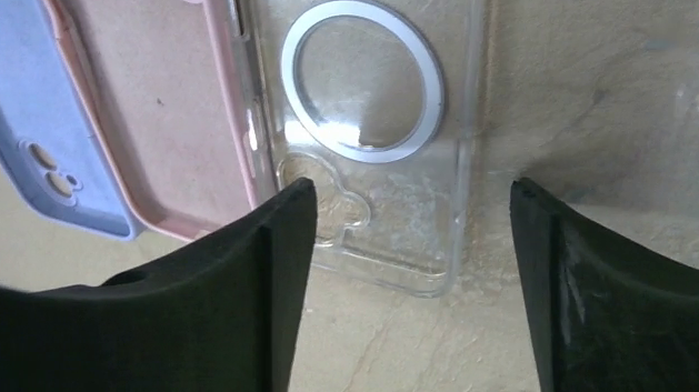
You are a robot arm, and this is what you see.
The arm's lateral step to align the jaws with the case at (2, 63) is 177 millimetres to the left.
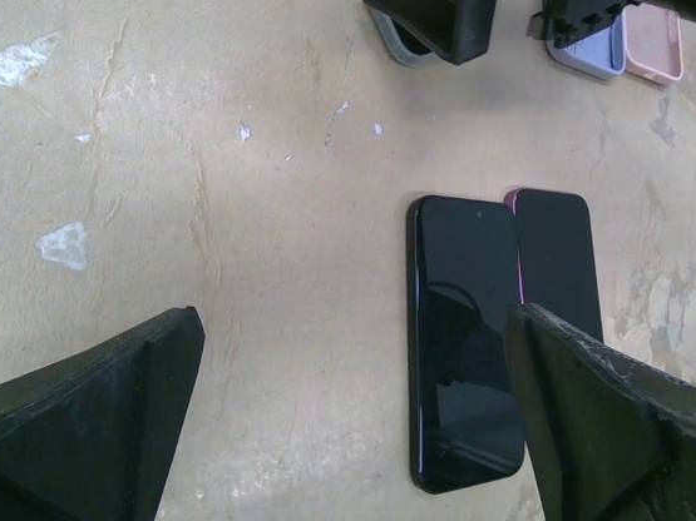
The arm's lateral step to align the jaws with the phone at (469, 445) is 52 millimetres to the right.
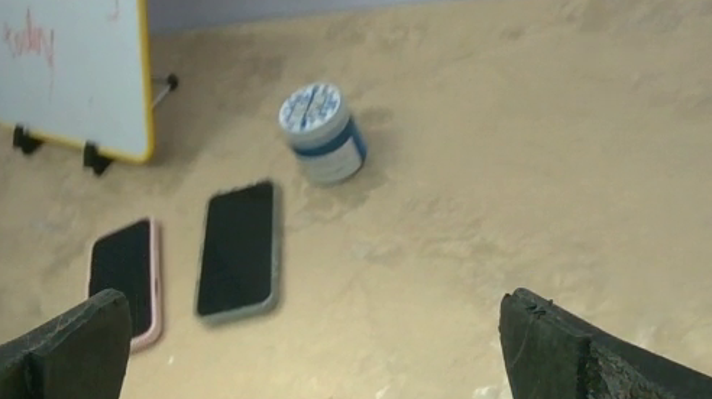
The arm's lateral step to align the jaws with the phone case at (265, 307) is 44 millimetres to the left.
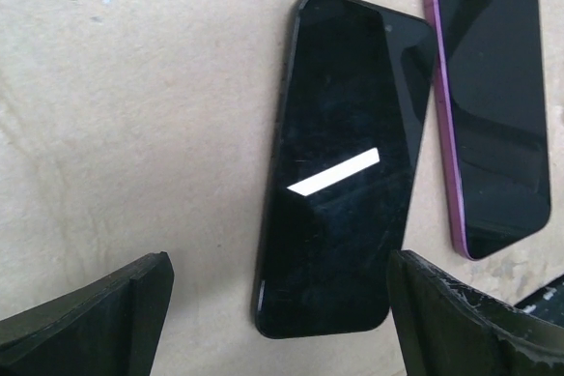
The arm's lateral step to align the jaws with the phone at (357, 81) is 31 millimetres to the right.
